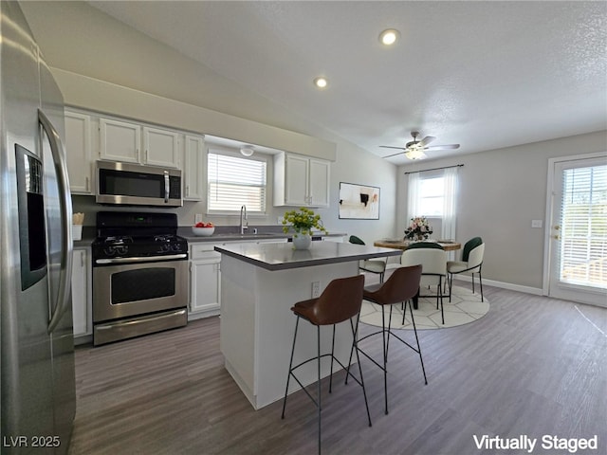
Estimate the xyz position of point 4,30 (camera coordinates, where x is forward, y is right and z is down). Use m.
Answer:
(0.70, -0.79, -0.52)

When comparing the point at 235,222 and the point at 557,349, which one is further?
the point at 235,222

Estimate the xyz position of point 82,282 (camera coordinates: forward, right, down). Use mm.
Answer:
(2471, -2087, 514)

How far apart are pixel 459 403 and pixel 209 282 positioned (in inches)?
105

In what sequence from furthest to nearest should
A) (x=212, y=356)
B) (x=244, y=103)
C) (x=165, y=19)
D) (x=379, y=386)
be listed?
(x=244, y=103)
(x=165, y=19)
(x=212, y=356)
(x=379, y=386)

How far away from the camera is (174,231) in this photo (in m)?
3.31

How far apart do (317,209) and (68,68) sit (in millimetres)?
3741

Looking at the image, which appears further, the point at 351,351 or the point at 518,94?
the point at 518,94

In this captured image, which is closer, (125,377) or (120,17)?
(125,377)

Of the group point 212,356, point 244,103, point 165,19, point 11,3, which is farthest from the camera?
point 244,103

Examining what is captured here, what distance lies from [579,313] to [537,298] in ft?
2.14

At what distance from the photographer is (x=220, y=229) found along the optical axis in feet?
12.8

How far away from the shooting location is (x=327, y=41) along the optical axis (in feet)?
8.74

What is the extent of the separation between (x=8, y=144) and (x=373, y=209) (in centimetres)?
578

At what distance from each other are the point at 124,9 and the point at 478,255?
5405mm

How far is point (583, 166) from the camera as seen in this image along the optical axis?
391 cm

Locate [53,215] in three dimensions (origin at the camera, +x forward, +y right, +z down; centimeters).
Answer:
(101, -97, -5)

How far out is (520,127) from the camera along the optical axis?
155 inches

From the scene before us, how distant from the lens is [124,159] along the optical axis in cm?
288

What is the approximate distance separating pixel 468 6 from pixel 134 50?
3502 millimetres

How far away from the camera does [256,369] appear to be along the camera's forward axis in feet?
5.52

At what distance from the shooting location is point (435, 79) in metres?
2.97

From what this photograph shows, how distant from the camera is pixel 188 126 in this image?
3.24 meters
